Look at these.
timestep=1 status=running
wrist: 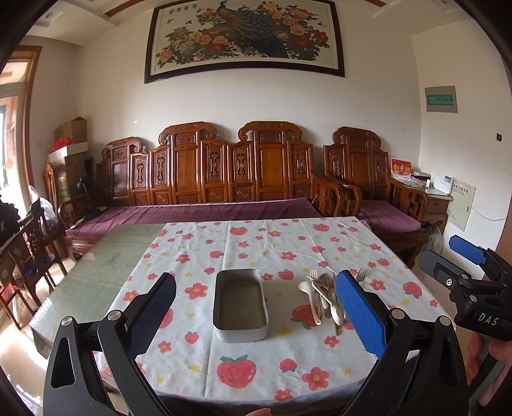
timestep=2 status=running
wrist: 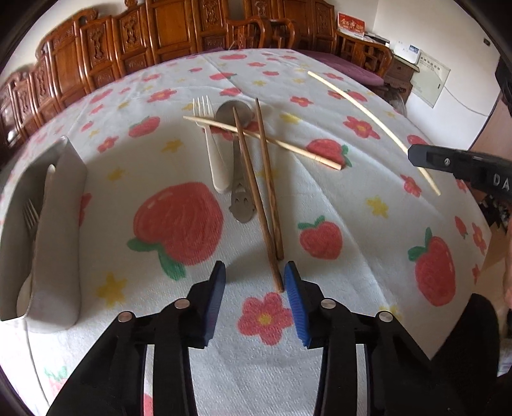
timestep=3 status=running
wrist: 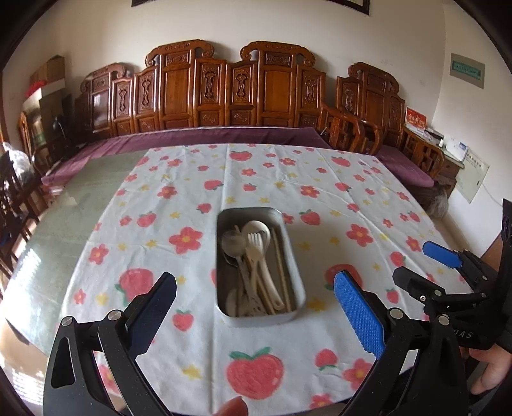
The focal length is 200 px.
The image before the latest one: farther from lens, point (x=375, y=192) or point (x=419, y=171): point (x=419, y=171)
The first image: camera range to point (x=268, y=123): 1.47 m
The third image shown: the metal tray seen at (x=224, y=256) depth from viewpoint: 0.35 m
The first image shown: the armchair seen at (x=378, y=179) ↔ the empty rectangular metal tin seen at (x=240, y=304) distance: 1.70 m
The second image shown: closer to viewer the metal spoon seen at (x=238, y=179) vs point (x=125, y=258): point (x=125, y=258)
